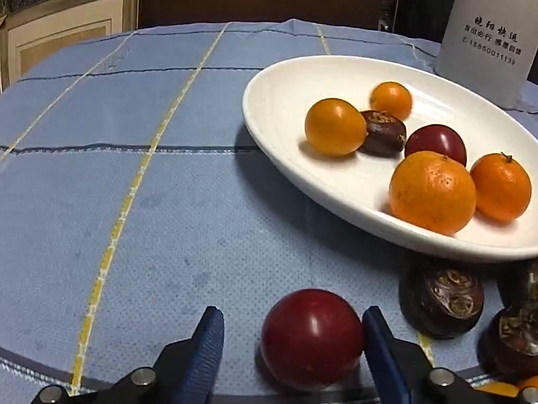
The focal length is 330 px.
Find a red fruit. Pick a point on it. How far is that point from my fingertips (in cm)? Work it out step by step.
Where the fingertips would meet: at (291, 319), depth ≈ 13.1 cm
Red fruit: at (312, 340), depth ≈ 10.1 cm
Ahead = object depth - fingertip depth = 10.1 - 13.1 = -3.0 cm
Right of the fingertips ≈ 0.7 cm
Down from the fingertips ≈ 0.0 cm
Total distance = √(ahead² + right² + down²) = √((-3.0)² + 0.7² + 0.0²) = 3.1 cm
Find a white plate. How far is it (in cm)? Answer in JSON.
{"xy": [494, 130], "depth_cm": 25.9}
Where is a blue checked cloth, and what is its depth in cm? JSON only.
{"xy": [32, 235], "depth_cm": 15.4}
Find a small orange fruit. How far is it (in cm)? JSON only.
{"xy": [503, 185], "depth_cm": 16.2}
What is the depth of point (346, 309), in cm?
11.2
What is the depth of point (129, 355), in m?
0.12
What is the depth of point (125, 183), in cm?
19.0
